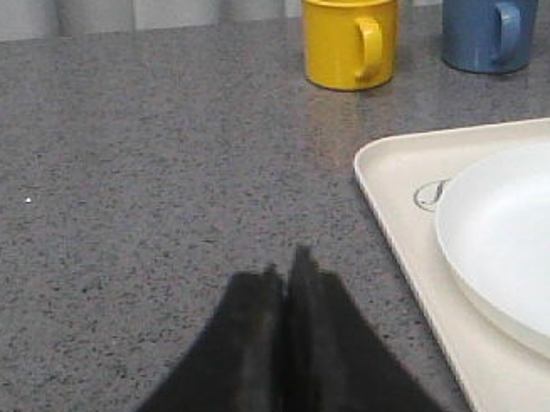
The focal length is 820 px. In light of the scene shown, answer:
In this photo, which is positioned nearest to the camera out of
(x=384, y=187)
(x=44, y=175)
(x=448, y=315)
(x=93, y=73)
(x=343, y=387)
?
(x=343, y=387)

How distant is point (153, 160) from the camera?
51.9cm

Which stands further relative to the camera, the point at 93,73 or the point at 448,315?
the point at 93,73

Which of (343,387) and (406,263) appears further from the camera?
(406,263)

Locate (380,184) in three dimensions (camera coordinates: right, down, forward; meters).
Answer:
(0.062, -0.013, 0.478)

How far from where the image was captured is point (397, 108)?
571 mm

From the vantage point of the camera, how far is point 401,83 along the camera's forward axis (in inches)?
24.06

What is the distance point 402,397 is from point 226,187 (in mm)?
404

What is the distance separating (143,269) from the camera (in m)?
0.418

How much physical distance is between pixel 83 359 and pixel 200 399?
29.2 centimetres

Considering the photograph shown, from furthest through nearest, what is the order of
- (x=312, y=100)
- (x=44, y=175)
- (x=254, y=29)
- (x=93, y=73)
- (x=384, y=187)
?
1. (x=254, y=29)
2. (x=93, y=73)
3. (x=312, y=100)
4. (x=44, y=175)
5. (x=384, y=187)

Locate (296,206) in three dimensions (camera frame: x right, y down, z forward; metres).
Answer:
(0.012, 0.000, 0.464)

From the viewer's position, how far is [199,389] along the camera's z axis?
8.7 cm

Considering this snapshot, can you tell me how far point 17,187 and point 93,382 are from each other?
0.609ft

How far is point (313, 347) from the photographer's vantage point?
0.318 feet

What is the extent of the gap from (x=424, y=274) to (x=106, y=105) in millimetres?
296

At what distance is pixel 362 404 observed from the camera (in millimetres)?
84

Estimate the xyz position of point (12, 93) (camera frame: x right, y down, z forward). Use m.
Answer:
(-0.198, -0.085, 0.622)

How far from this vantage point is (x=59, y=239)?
44.6cm

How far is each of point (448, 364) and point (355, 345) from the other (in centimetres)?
25.3

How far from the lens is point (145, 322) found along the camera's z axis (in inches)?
15.05

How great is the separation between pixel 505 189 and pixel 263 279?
1.175 ft

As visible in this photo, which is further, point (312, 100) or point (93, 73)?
point (93, 73)
